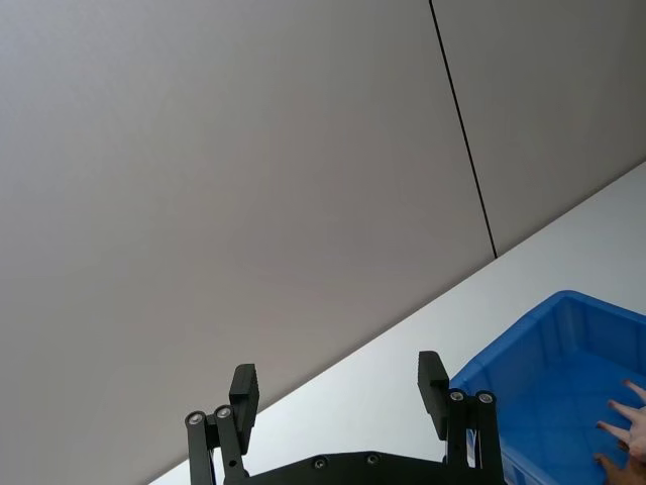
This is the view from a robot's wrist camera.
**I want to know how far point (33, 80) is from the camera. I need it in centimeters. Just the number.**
33.9

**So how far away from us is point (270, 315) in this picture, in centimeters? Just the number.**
47.7

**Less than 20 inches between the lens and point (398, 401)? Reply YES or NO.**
YES

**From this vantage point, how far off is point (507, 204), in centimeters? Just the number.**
58.1

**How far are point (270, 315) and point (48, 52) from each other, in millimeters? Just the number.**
336

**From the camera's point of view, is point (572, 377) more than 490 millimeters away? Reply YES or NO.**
NO

